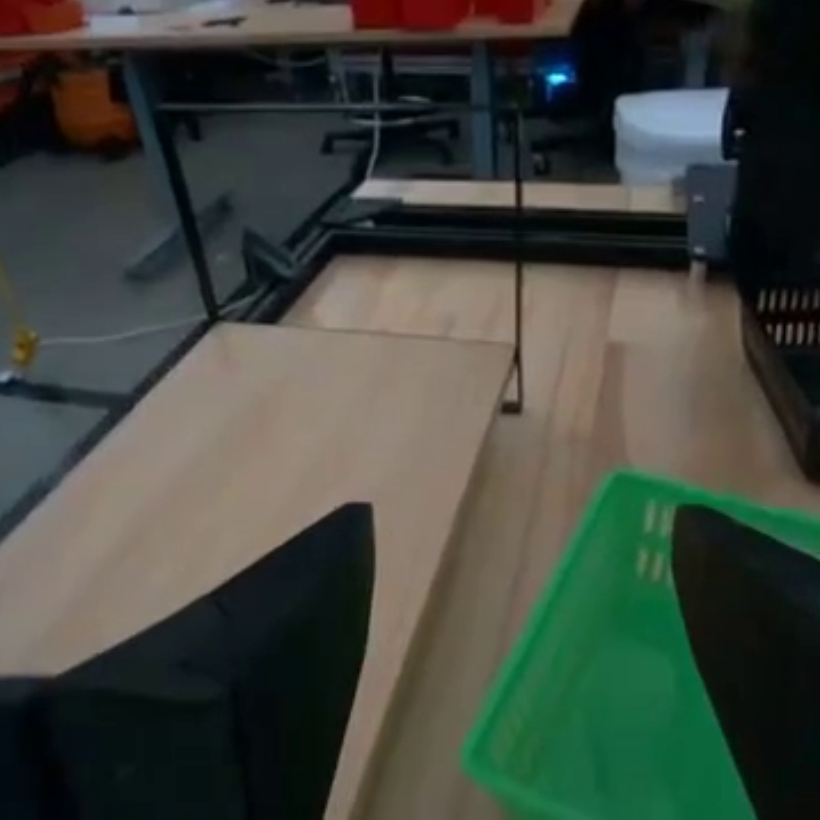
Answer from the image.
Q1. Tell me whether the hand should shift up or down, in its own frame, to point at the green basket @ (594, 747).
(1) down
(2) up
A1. (1) down

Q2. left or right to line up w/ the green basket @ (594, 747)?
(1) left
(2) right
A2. (2) right

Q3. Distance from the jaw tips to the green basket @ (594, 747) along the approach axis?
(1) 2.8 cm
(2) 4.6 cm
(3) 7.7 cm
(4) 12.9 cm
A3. (4) 12.9 cm

